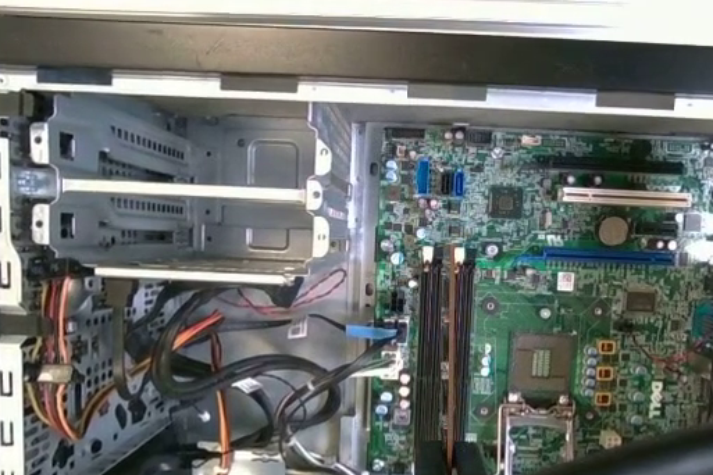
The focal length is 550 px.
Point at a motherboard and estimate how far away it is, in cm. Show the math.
Location: (541, 284)
Edge pixels: (377, 298), (694, 314)
Apparent size = √((694 - 377)² + (314 - 298)²) = 317 px
True size ≈ 22.3 cm
Depth = focal length × true size / apparent size = 550 × 22.3 / 317 = 38.7 cm
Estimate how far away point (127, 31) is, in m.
0.215
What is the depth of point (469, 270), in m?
0.373
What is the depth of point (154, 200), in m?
0.332
